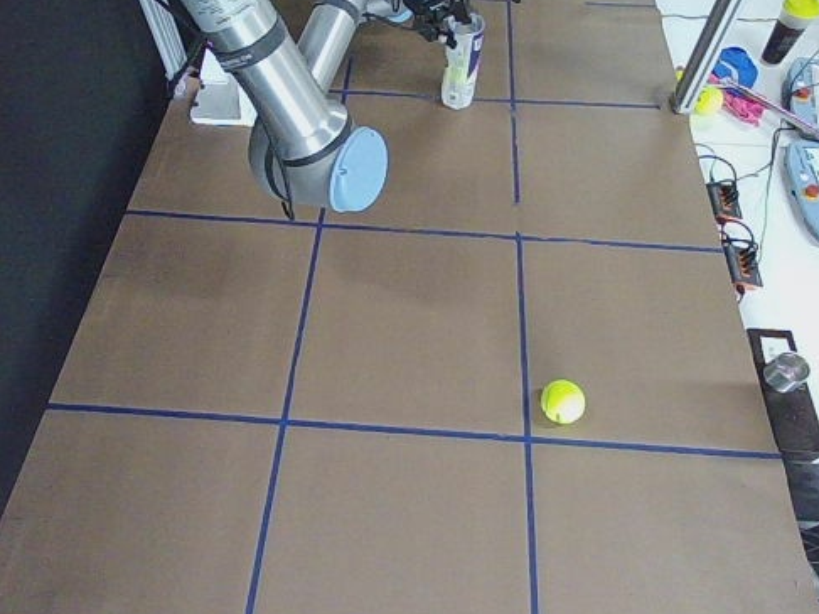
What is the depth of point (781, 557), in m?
0.907
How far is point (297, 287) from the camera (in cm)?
116.6
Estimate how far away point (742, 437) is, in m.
1.006
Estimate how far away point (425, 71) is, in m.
1.523
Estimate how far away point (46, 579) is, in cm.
89.1
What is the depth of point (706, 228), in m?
1.250
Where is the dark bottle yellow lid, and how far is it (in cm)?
(799, 7), 156.1 cm
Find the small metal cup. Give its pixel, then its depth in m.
(786, 371), 1.081 m
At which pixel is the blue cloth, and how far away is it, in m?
(732, 63), 1.674 m
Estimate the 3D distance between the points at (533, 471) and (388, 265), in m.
0.448
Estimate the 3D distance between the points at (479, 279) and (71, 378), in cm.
73.8
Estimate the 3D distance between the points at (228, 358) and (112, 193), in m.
0.558
